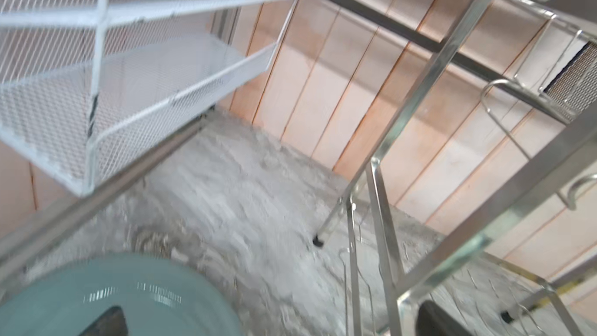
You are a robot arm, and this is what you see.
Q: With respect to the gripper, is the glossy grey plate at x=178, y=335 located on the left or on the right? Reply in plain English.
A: The side of the gripper that the glossy grey plate at x=178, y=335 is on is the left.
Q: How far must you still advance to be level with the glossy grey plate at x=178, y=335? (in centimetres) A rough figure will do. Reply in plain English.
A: The remaining forward travel before the fingers are even with the glossy grey plate at x=178, y=335 is 10 cm.
